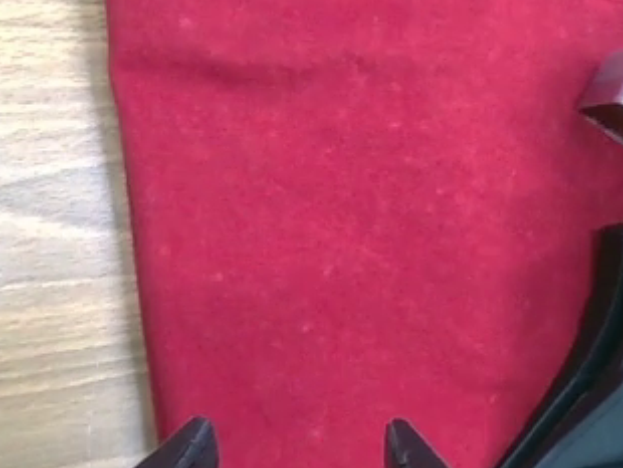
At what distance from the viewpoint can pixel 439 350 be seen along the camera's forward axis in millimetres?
271

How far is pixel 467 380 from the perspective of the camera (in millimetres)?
274

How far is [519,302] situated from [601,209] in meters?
0.05

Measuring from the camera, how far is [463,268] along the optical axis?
0.904ft

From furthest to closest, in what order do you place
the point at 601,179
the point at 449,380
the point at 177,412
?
1. the point at 601,179
2. the point at 449,380
3. the point at 177,412

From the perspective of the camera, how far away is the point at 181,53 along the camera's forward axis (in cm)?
23.4

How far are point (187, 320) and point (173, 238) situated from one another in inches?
0.96

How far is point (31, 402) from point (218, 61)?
113 millimetres

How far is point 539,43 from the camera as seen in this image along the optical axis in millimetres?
283

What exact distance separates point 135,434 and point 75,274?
0.169ft

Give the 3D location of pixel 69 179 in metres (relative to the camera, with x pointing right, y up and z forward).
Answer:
(-0.070, 0.015, 0.232)

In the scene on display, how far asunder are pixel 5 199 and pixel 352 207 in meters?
0.10

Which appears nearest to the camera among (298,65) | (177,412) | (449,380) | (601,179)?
(177,412)

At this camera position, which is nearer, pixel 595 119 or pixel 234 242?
pixel 234 242

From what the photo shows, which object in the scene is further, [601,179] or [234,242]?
[601,179]

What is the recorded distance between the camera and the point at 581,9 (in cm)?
29.3

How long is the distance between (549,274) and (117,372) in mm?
159

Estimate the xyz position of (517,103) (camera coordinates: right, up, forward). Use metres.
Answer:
(0.072, 0.045, 0.282)

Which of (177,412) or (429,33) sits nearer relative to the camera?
(177,412)

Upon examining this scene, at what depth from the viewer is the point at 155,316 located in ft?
0.76

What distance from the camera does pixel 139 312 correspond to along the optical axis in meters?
0.24

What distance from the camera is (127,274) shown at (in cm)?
23.7

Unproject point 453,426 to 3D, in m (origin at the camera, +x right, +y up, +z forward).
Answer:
(0.050, -0.068, 0.270)
